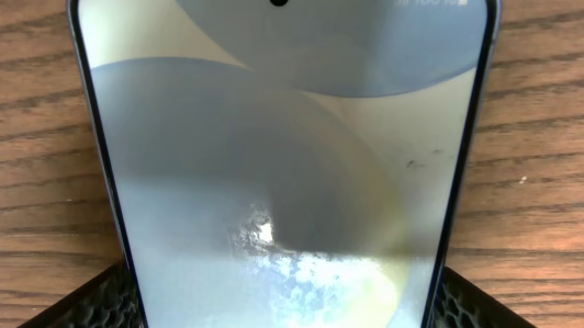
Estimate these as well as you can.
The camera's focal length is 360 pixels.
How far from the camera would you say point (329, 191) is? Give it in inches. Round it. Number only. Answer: 3
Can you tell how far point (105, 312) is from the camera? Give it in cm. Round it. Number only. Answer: 7
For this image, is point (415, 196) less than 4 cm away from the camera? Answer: no
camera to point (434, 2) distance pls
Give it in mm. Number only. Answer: 65
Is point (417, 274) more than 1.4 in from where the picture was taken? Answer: yes
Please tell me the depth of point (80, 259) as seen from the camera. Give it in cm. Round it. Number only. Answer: 10
